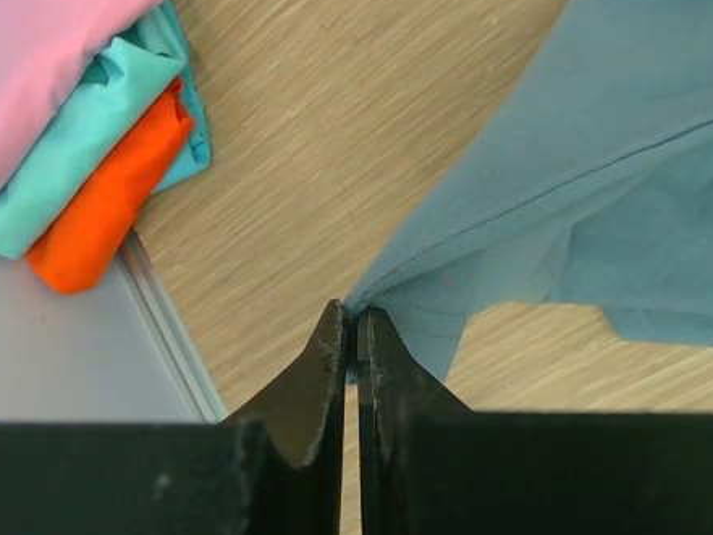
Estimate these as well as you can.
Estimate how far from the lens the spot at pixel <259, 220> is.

Roughly 48.9 cm.

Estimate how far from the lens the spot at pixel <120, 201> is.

Roughly 48.3 cm.

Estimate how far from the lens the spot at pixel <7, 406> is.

Roughly 46.3 cm.

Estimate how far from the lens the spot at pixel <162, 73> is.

Roughly 44.0 cm.

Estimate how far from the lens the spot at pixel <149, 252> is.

Roughly 54.0 cm.

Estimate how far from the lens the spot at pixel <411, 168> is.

Roughly 43.2 cm.

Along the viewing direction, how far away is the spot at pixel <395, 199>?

44.0 cm, roughly.

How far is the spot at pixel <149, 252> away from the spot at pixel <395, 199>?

approx 22.8 cm

